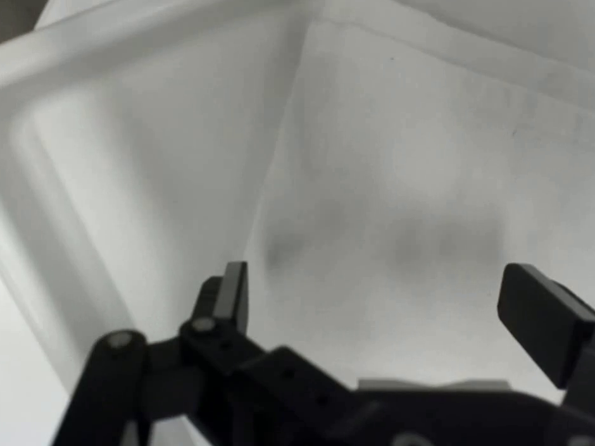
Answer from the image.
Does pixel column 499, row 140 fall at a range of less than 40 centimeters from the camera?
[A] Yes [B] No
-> [A]
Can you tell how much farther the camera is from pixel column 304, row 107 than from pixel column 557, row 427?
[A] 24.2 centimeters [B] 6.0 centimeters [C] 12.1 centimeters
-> [C]
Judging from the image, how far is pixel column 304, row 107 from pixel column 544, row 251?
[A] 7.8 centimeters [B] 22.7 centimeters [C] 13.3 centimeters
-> [C]
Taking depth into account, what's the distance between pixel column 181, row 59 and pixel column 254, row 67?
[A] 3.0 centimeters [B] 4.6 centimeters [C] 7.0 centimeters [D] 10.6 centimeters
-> [A]
